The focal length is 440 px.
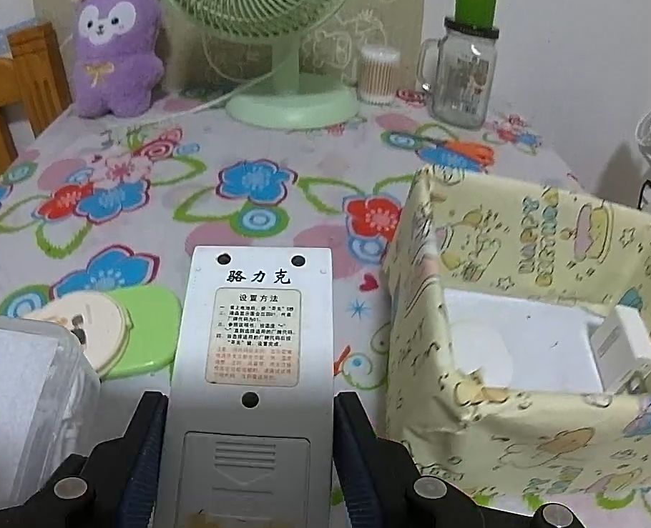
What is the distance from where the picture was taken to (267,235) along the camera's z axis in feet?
1.144

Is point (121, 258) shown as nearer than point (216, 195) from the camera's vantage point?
Yes

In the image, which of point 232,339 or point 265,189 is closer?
point 232,339

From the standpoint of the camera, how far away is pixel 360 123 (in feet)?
1.732

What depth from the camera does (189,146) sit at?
1.530 feet

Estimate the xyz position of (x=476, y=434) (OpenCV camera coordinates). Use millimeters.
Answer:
(56, 59, 143)

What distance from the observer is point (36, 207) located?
0.371 meters

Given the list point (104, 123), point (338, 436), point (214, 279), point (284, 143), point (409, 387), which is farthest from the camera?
point (104, 123)

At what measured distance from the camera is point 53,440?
9.4 cm

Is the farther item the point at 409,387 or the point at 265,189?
the point at 265,189

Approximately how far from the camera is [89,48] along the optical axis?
475 millimetres

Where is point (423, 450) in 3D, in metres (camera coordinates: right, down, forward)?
(0.042, 0.075, 0.167)

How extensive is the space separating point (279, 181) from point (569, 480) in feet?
1.121

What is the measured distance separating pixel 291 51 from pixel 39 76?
39.2 cm

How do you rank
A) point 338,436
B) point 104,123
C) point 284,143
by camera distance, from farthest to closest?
point 104,123 > point 284,143 > point 338,436

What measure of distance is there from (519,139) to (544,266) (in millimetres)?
341

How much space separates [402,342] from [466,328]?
75 mm

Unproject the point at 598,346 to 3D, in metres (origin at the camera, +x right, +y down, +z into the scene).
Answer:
(0.196, 0.053, 0.265)

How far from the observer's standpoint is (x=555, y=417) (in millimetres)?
134

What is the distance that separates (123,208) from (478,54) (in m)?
0.449

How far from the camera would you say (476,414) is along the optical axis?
13.4cm

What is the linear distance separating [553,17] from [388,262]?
23.48 inches

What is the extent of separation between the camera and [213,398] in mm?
107
